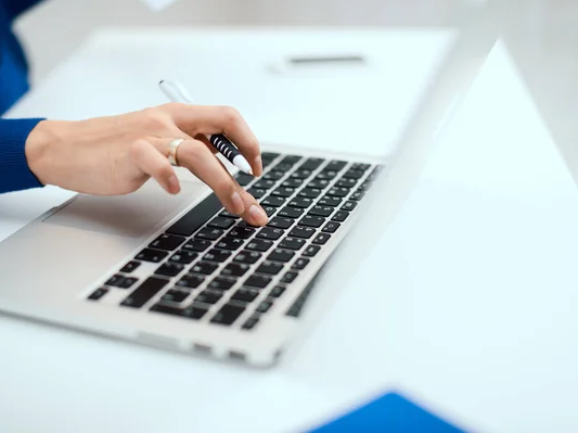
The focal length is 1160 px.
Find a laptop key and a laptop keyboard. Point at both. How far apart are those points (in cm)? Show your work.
Laptop key: at (180, 311), depth ≈ 71.8 cm
Laptop keyboard: at (246, 252), depth ≈ 78.6 cm
Gap across the image ≈ 5.3 cm
Depth gap = 78.6 − 71.8 = 6.8 cm
Total distance = √(gap across the image² + depth gap²) = √(5.3² + 6.8²) = 8.6 cm
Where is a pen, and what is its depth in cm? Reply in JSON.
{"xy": [214, 139], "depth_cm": 87.8}
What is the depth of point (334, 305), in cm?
74.9
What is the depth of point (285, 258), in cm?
77.4
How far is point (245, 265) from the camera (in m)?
0.767
